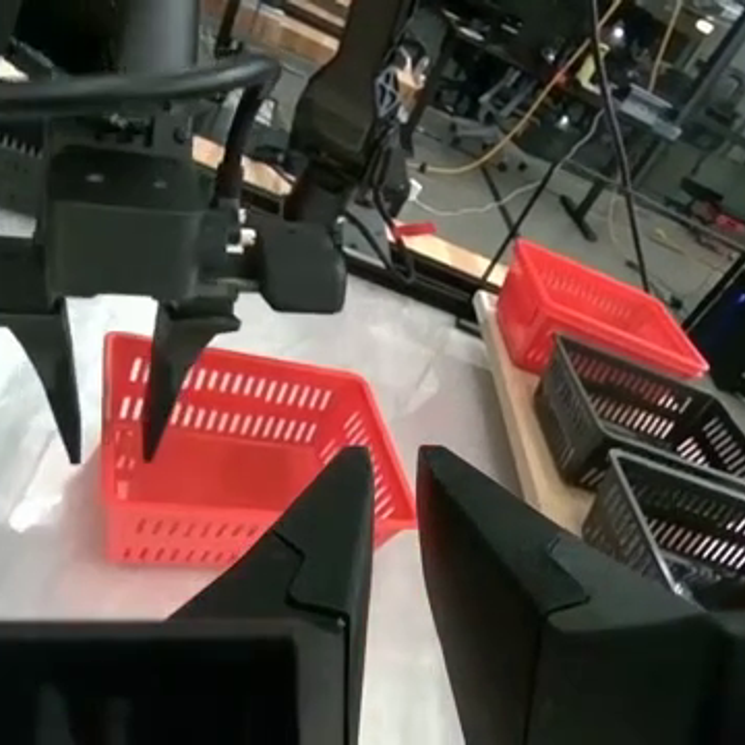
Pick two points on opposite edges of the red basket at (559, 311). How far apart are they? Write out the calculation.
True span: about 15.7 cm
Edges: (501, 294), (695, 378)
Span in pixels = sqrt((695 - 501)^2 + (378 - 294)^2) = 211 px
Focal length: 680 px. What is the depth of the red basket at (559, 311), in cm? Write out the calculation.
Depth = focal length * true span / span in pixels = 680 * 15.7 / 211 = 50.6 cm
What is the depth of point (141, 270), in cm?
19.7
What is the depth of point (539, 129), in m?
4.050
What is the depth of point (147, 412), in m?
0.295
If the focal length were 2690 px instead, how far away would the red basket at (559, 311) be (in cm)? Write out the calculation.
Depth = focal length * true span / span in pixels = 2690 * 15.7 / 211 = 200.2 cm
